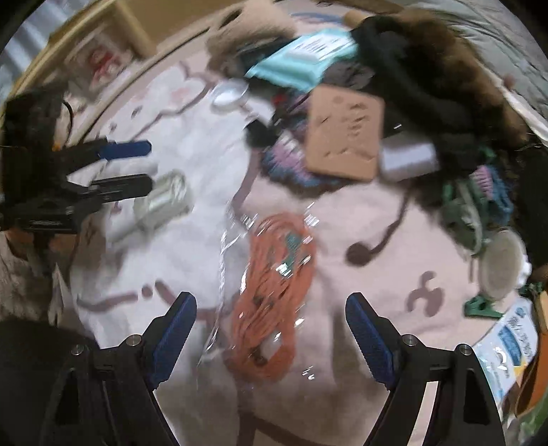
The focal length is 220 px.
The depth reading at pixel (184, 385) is 5 in.
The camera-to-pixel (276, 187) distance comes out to 7 in.
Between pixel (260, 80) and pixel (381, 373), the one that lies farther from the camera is pixel (260, 80).
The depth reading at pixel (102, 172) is 10 in.
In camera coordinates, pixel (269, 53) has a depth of 9 in.
